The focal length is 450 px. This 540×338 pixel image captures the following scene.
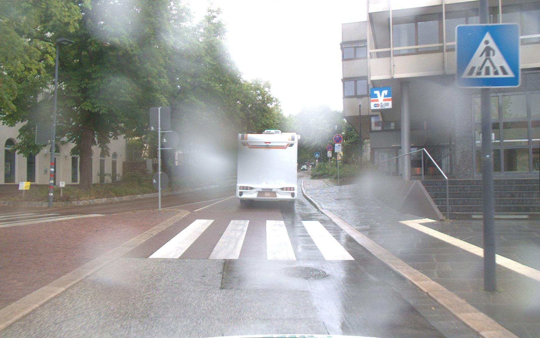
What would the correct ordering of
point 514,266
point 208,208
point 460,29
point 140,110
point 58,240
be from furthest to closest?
point 140,110, point 208,208, point 58,240, point 514,266, point 460,29

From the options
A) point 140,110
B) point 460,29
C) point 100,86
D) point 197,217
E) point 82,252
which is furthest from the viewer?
point 140,110

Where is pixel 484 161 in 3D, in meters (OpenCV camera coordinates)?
(8.61, -0.19, 18.60)

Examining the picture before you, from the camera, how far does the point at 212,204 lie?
705 inches

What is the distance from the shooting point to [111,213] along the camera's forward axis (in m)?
15.0

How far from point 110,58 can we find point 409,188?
527 inches

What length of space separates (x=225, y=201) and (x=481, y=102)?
36.3ft

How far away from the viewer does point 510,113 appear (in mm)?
17767

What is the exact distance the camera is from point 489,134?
17941 millimetres

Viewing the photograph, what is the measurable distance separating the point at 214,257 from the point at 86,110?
16129mm

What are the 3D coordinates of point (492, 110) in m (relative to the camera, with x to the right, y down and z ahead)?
(8.62, -2.10, 17.95)

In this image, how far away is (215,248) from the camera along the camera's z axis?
27.7 feet

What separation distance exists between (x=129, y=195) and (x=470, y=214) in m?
16.3

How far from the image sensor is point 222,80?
28.7 m

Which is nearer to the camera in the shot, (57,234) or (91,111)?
(57,234)

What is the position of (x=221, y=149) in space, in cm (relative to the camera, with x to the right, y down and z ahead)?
(-674, -201, 5767)

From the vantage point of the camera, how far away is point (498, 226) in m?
11.6

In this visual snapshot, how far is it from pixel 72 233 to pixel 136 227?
5.49ft

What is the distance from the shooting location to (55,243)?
8825 mm

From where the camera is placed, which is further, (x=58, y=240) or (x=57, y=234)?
(x=57, y=234)

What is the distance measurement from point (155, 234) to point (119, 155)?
93.8 ft

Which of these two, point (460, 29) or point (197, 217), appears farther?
point (197, 217)

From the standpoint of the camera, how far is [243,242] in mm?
9222
